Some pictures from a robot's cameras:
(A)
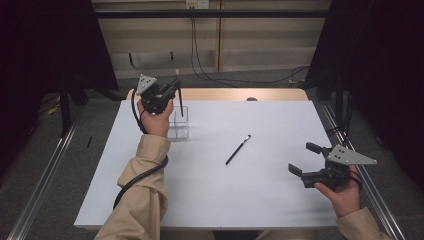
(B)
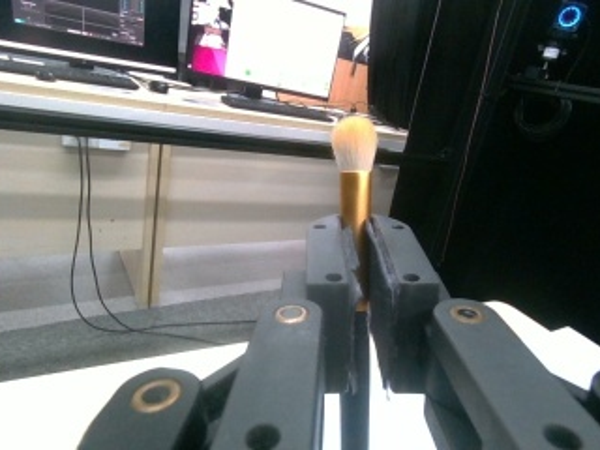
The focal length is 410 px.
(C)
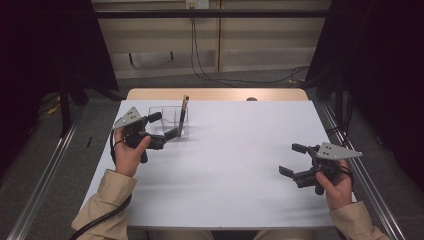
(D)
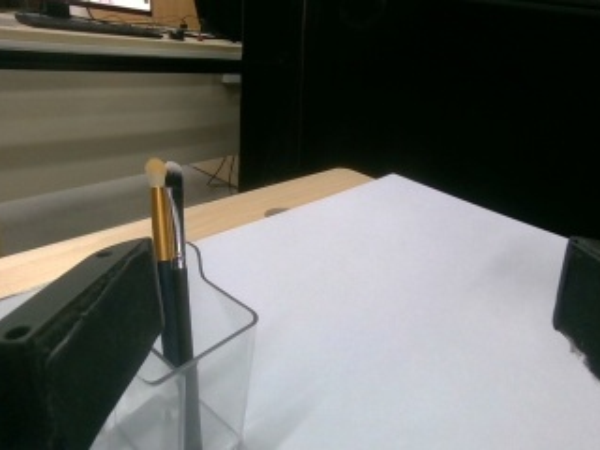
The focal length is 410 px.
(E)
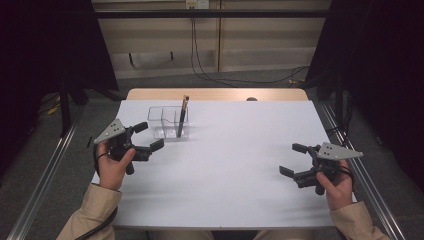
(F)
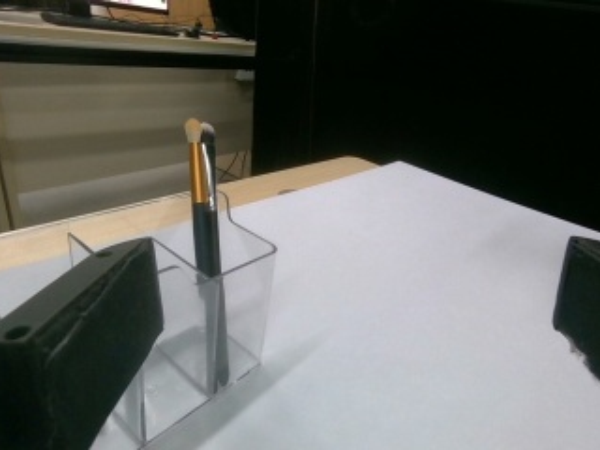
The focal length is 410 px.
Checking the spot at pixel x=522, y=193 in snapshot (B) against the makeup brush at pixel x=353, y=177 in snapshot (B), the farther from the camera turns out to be the spot at pixel x=522, y=193 in snapshot (B).
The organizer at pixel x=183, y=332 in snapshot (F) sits 0.19 metres from the camera.
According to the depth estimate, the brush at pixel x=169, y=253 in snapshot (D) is 0.20 metres from the camera.
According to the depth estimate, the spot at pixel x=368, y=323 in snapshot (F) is 0.31 metres from the camera.
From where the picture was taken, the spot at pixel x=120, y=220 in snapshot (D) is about 1.73 metres away.
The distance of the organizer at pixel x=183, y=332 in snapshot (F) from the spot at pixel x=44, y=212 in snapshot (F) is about 1.67 metres.
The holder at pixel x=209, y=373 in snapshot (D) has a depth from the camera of 0.17 metres.
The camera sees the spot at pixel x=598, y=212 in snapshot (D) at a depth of 1.02 metres.
